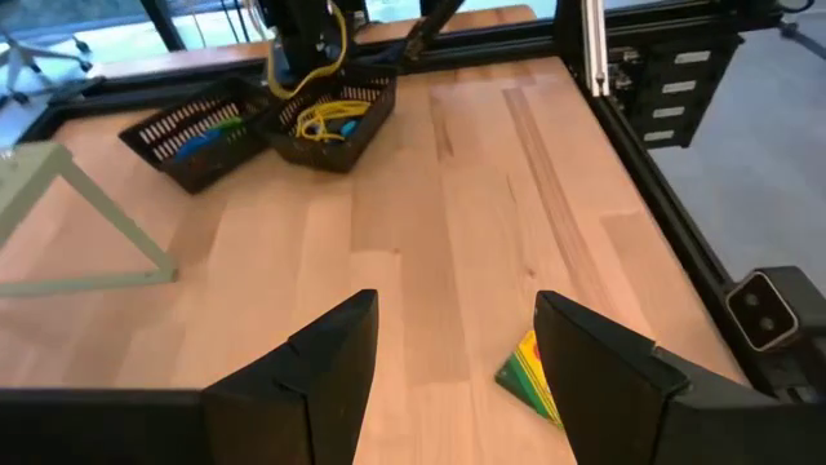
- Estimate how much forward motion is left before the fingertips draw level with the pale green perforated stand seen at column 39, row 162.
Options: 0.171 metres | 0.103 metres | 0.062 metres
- 0.171 metres
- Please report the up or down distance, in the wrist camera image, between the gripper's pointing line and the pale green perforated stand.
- 0.009 metres up
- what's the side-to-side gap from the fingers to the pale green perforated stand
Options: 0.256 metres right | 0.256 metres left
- 0.256 metres left
